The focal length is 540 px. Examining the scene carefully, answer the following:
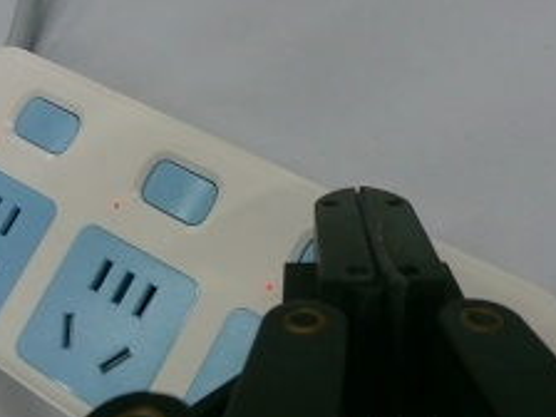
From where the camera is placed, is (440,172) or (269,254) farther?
(440,172)

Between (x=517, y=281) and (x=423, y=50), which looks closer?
(x=517, y=281)

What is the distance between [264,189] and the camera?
122mm

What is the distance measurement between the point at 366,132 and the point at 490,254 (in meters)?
0.047

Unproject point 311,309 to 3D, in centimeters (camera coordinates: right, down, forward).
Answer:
(0.5, 1.4, 7.4)

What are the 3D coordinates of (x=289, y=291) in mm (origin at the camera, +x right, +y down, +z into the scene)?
(2, 13, 86)

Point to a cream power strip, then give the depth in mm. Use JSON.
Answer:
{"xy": [98, 259], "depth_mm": 127}

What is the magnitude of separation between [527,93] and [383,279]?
94 mm

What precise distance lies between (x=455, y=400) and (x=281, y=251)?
5.8 cm

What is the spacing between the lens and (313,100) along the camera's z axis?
157 millimetres

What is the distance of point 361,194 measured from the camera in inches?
4.18

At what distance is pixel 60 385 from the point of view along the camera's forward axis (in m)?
0.123

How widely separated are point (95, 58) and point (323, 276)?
0.134 meters

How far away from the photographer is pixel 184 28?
173 millimetres

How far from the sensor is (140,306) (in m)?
0.122

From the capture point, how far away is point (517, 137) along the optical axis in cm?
14.1

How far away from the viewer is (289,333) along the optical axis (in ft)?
0.226
